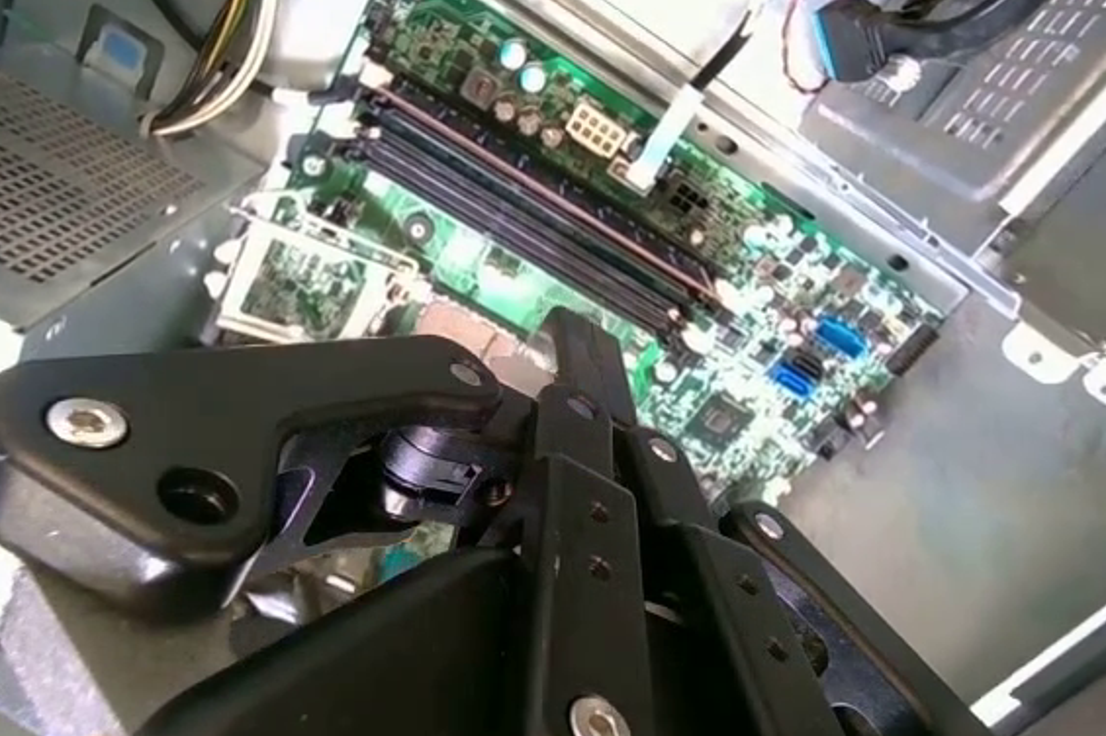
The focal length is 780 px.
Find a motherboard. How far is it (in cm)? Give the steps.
Position in the image: (466, 200)
Endpoints: (310, 135), (882, 434)
Apparent span = sqrt((882 - 310)^2 + (434 - 135)^2) = 645 px
Real span: about 24.6 cm
Distance from the camera = focal length * real span / apparent span = 780 * 24.6 / 645 = 29.7 cm
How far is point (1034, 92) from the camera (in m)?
0.16
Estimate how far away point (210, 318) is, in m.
0.32
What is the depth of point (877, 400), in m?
0.32
